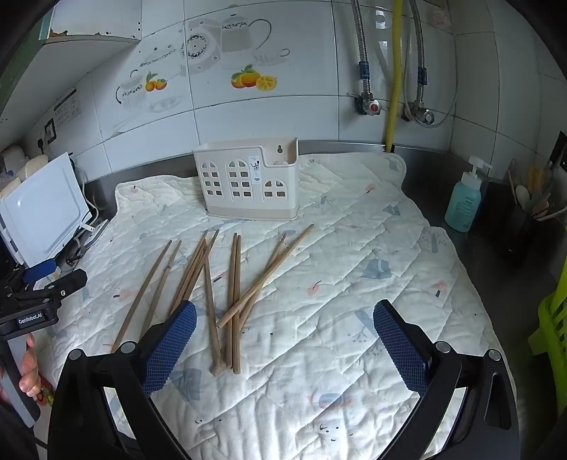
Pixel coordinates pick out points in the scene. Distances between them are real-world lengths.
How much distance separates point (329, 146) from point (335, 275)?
0.994ft

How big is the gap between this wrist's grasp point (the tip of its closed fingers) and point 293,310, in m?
0.129

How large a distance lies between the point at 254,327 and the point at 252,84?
18.23 inches

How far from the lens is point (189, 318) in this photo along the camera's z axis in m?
0.097

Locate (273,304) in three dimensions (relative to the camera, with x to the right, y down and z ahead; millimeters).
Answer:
(-12, 78, 258)

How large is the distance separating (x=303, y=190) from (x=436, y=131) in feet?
1.289

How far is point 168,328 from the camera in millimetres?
78

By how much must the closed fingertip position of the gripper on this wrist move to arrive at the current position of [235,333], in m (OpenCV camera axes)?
(-0.053, 0.066, 0.093)

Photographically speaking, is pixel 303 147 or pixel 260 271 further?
pixel 303 147

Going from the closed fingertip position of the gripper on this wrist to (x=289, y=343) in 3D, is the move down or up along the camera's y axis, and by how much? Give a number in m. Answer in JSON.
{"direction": "down", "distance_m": 0.073}

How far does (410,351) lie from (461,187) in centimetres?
42.8

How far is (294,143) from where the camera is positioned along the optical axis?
14.20 inches

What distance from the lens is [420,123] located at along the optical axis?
1.205 feet

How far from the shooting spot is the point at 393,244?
0.323 m

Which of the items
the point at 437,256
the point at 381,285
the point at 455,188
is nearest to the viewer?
the point at 381,285

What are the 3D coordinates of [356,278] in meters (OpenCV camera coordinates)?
(0.099, 0.051, 0.278)

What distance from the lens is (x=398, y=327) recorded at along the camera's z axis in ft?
0.255

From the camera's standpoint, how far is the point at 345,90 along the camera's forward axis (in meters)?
0.382

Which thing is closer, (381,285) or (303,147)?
(381,285)

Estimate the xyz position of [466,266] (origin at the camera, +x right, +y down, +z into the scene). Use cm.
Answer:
(31.4, 4.5, 27.4)

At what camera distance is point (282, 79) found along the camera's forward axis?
0.374m

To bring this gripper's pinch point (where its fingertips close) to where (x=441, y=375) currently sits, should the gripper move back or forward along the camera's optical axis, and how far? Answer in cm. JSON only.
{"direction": "back", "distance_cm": 8.4}

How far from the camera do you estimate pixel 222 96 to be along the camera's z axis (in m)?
0.397

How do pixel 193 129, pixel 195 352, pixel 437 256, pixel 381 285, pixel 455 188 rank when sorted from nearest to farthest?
pixel 195 352 → pixel 381 285 → pixel 437 256 → pixel 455 188 → pixel 193 129

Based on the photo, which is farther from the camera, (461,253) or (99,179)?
(99,179)

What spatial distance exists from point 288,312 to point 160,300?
0.599ft

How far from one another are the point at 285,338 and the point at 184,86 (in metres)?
0.539
